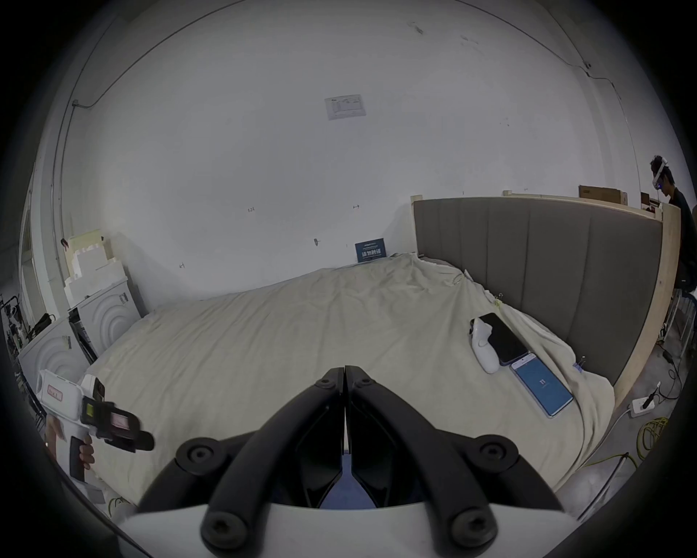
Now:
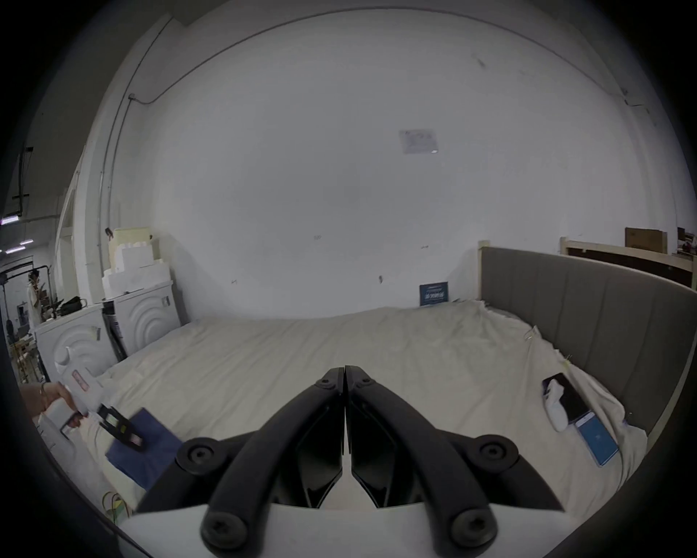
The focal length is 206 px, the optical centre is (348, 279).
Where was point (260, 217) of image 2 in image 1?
[198, 198]
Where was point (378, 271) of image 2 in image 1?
[312, 235]
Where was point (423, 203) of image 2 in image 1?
[351, 165]
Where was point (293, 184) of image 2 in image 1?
[225, 161]
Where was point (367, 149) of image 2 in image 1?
[294, 118]
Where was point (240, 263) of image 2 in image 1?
[185, 246]
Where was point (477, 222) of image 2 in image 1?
[408, 178]
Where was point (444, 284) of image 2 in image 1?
[380, 241]
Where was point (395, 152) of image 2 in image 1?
[322, 118]
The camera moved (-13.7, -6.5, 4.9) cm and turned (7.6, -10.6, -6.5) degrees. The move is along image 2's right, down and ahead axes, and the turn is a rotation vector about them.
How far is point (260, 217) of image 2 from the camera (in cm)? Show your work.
In image 1: (198, 198)
Lens distortion: too large to triangulate
Depth by eye ≈ 118.0 cm
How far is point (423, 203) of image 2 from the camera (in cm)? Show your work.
In image 1: (351, 165)
Lens distortion: too large to triangulate
Depth by eye ≈ 106.4 cm
